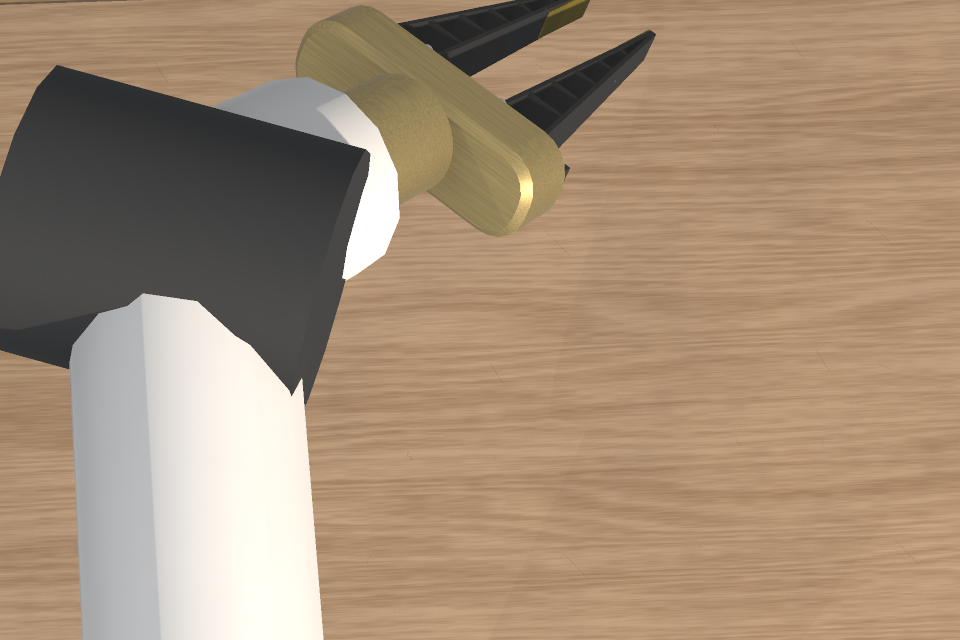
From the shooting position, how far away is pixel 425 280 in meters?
1.271

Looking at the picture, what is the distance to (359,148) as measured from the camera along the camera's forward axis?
754 mm

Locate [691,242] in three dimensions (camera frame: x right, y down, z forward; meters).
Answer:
(0.109, -0.040, 1.281)

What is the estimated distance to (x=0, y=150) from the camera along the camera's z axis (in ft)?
4.196

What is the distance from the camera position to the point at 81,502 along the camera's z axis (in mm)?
722

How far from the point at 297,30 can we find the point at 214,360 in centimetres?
60.3

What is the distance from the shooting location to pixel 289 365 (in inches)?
28.67

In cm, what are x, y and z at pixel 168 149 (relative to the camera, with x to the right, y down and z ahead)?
(-9.2, -5.0, 73.2)

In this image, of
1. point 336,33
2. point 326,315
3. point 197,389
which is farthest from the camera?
point 336,33

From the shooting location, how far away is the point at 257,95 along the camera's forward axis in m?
0.794

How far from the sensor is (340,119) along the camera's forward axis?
2.592 ft

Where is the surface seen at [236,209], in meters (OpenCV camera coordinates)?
(-0.071, -0.032, 0.724)

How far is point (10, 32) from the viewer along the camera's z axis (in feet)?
4.244

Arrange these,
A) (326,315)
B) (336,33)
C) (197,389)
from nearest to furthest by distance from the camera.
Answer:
(197,389) < (326,315) < (336,33)

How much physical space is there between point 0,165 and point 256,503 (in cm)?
61.2

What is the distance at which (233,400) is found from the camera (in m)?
0.717

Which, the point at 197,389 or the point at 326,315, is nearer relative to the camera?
the point at 197,389

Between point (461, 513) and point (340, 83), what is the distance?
419 mm

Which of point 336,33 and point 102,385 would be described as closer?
point 102,385

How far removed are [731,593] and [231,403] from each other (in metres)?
0.571

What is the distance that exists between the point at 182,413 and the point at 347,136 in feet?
0.398

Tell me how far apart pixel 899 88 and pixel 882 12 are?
4.3cm

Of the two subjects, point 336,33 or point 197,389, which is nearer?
point 197,389
